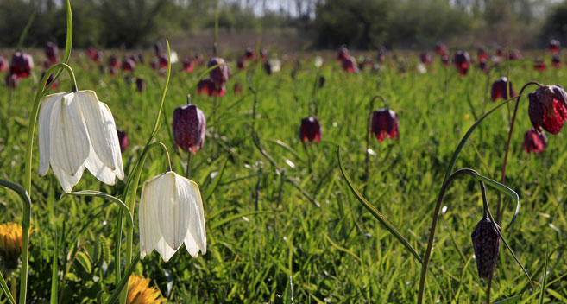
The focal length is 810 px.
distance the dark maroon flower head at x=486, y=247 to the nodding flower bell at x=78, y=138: 19.3 centimeters.
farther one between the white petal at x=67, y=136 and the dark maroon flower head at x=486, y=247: The dark maroon flower head.
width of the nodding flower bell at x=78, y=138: 3.3 centimeters.
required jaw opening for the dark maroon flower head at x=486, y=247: 1.2 centimeters.
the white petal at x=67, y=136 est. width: 1.5 centimeters.
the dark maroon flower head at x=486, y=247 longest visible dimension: 2.8 centimeters.
